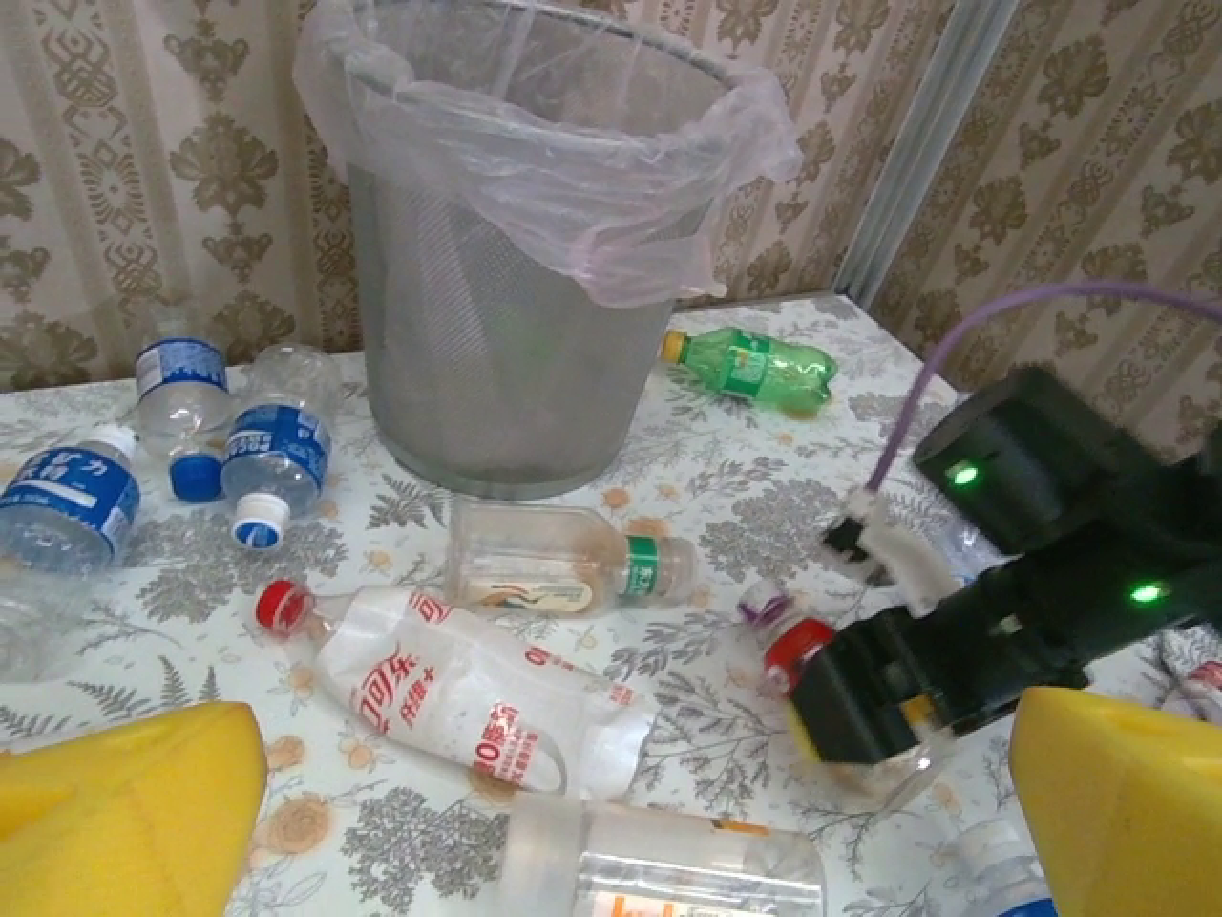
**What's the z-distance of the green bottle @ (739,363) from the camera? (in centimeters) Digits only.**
67.2

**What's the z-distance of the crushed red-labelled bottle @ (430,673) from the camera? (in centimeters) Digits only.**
39.7

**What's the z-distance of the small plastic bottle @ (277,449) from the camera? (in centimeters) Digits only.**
46.4

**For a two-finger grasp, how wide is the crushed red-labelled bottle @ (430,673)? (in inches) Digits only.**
2.9

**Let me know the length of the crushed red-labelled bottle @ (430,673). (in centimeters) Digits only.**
23.4

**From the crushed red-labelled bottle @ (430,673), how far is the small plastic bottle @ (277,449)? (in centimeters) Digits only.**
17.8

